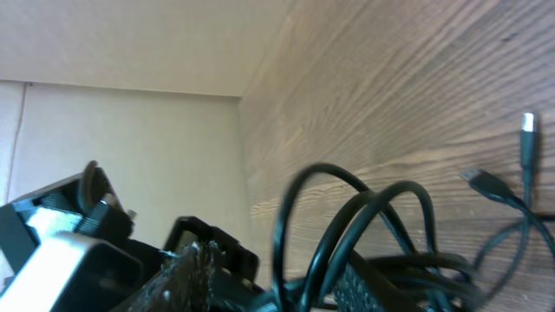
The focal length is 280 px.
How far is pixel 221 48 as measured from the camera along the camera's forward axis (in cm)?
71.4

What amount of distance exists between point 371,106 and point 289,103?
271 millimetres

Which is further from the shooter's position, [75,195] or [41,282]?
[75,195]

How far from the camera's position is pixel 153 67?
0.766m

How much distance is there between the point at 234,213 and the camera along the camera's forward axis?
0.954m

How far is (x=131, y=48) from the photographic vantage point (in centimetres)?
68.4

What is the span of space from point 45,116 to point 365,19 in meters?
0.935

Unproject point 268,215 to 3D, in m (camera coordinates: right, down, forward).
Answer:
(-0.019, 0.169, 0.780)

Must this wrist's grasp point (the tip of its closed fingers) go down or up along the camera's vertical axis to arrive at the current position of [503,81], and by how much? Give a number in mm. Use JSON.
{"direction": "up", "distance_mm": 94}

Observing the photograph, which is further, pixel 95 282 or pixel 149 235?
pixel 149 235

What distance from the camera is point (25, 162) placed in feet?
2.597

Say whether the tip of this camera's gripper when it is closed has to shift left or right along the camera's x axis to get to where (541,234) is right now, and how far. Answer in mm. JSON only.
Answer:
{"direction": "right", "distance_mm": 195}

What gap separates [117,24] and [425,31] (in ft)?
1.978

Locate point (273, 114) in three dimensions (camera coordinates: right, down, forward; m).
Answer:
(-0.004, -0.099, 0.709)

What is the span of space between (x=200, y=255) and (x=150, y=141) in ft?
3.041

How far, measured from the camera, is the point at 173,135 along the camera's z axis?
951mm

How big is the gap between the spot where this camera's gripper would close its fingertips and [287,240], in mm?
589

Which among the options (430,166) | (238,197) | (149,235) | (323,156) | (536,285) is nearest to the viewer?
(536,285)

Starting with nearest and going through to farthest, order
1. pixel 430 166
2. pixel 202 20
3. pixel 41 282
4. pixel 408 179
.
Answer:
pixel 41 282
pixel 430 166
pixel 408 179
pixel 202 20

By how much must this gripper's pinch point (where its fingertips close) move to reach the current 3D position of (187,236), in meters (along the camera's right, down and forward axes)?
(-0.057, 0.018, 0.088)

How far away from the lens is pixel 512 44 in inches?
8.48

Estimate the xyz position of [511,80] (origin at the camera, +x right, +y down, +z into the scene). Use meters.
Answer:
(0.184, -0.058, 0.218)

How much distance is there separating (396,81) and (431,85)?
0.159ft

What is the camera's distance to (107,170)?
0.857 metres

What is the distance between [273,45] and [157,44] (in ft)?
0.921

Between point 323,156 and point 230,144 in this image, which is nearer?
point 323,156

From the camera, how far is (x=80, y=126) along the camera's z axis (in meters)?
0.861
